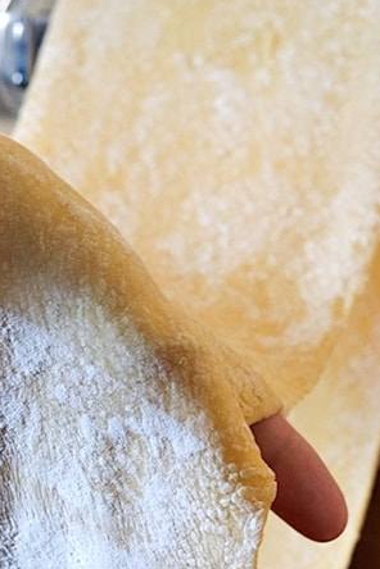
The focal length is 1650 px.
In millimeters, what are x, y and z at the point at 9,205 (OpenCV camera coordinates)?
(-42, -18, 389)

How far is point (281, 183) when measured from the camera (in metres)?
0.56

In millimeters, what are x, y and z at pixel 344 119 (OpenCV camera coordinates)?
(52, -56, 556)

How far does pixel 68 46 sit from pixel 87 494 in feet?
0.79

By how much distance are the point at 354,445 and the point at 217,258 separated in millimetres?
77

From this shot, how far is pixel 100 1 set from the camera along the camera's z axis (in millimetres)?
612

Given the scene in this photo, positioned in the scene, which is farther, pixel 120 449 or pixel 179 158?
pixel 179 158

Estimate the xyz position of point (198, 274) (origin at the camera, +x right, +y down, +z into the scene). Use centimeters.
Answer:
(0, 0, 54)

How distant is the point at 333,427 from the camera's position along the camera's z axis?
541 mm

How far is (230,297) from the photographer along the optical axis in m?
0.53

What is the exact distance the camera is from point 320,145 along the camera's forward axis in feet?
1.83

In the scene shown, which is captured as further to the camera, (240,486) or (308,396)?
(308,396)

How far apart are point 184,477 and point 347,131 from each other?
197 millimetres

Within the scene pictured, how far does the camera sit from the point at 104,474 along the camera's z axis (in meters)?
0.40

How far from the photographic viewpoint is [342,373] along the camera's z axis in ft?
1.80

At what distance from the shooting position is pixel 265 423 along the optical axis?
0.42 meters

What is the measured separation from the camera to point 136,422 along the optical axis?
393mm

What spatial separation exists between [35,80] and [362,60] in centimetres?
12

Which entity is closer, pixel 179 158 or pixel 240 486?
pixel 240 486

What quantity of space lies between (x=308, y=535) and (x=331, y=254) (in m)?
0.12
